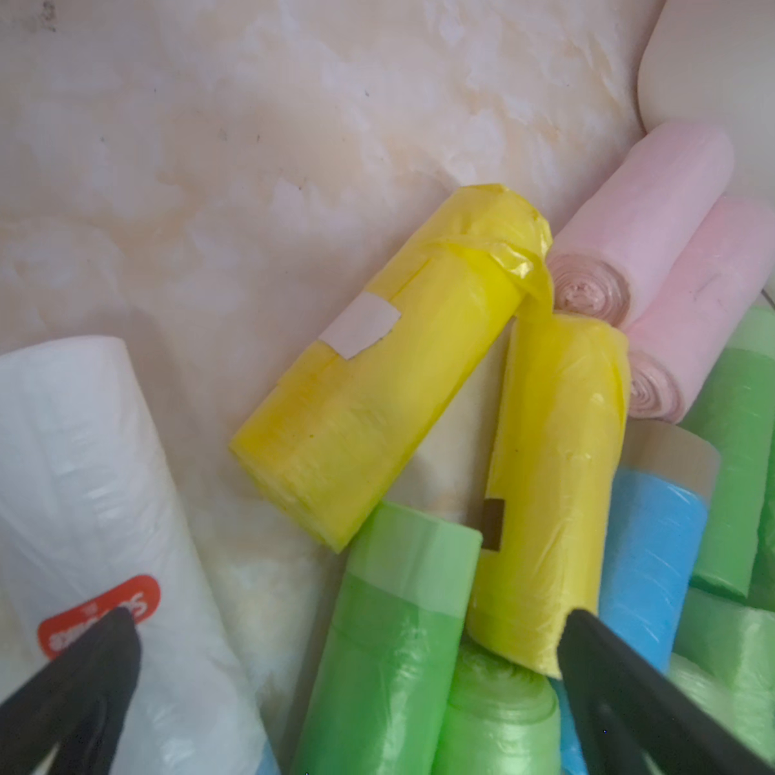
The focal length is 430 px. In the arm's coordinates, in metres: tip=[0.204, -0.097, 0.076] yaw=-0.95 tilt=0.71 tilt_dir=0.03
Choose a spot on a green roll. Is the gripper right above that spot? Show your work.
Green roll: at (376, 712)
Spot straight below the gripper: (267, 555)
Gap right in the image ≈ 0.022 m
Gap up in the image ≈ -0.036 m
Image right, in the arm's axes = (cos(yaw), sin(yaw)) = (cos(-0.95), sin(-0.95)) = (0.582, -0.813)
Image up, in the arm's axes = (-sin(yaw), cos(yaw)) = (0.813, 0.582)
Move = gap right × image right + gap up × image up = 0.022 × (0.582, -0.813) + (-0.036) × (0.813, 0.582) = (-0.016, -0.039) m
Target = tip + move = (0.204, -0.097) + (-0.016, -0.039) = (0.188, -0.136) m
Distance to move = √((-0.016)² + (-0.039)²) = 0.042 m
Lined up (within 0.02 m)? 0.042 ≥ 0.02, so no
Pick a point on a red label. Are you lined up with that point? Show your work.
Red label: at (139, 593)
Spot straight below the gripper: (267, 555)
Gap right in the image ≈ -0.042 m
Gap up in the image ≈ 0.005 m (measured parallel to the ground, though from here the point appears below the landing spot)
Image right, in the arm's axes = (cos(yaw), sin(yaw)) = (cos(-0.95), sin(-0.95)) = (0.582, -0.813)
Image up, in the arm's axes = (-sin(yaw), cos(yaw)) = (0.813, 0.582)
Move = gap right × image right + gap up × image up = -0.042 × (0.582, -0.813) + 0.005 × (0.813, 0.582) = (-0.020, 0.037) m
Target = tip + move = (0.204, -0.097) + (-0.020, 0.037) = (0.184, -0.060) m
Distance to move = √((-0.020)² + 0.037²) = 0.042 m
Lined up (within 0.02 m)? 0.042 ≥ 0.02, so no
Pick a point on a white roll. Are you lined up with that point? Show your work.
White roll: at (44, 415)
Spot straight below the gripper: (267, 555)
Gap right in the image ≈ -0.063 m
Gap up in the image ≈ 0.045 m
Image right, in the arm's axes = (cos(yaw), sin(yaw)) = (cos(-0.95), sin(-0.95)) = (0.582, -0.813)
Image up, in the arm's axes = (-sin(yaw), cos(yaw)) = (0.813, 0.582)
Move = gap right × image right + gap up × image up = -0.063 × (0.582, -0.813) + 0.045 × (0.813, 0.582) = (0.000, 0.077) m
Target = tip + move = (0.204, -0.097) + (0.000, 0.077) = (0.204, -0.020) m
Distance to move = √(0.000² + 0.077²) = 0.077 m
Lined up (within 0.02 m)? 0.077 ≥ 0.02, so no
